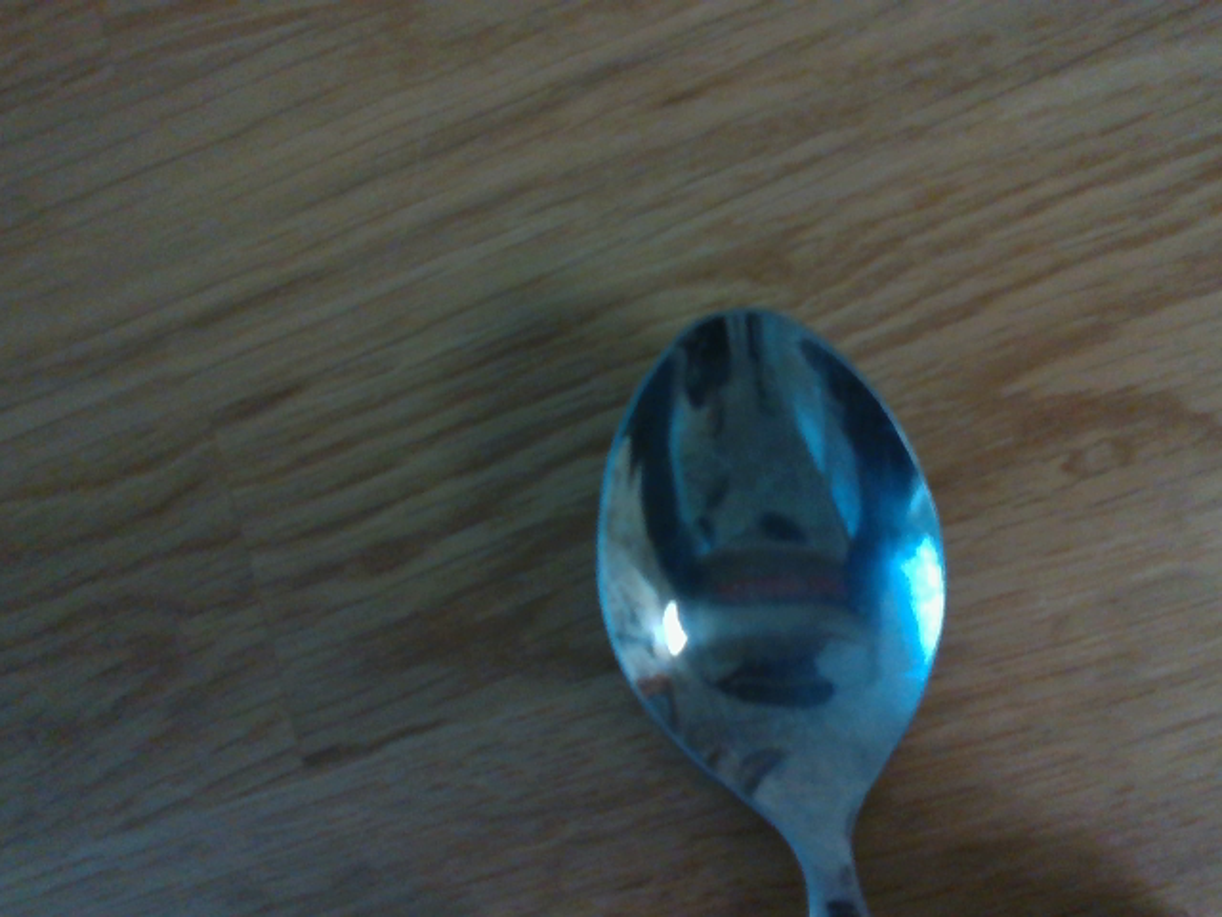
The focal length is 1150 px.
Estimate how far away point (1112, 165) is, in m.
0.161
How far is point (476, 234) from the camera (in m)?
0.162
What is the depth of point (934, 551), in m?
0.138
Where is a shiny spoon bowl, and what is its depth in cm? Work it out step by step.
Position in the image: (774, 568)
Opposite edges: (597, 565), (934, 650)
Size in the image = sqrt((934 - 597)^2 + (650 - 565)^2) = 348 px
Real size: about 4.1 cm
Depth = focal length * real size / size in the image = 1150 * 4.1 / 348 = 13.5 cm
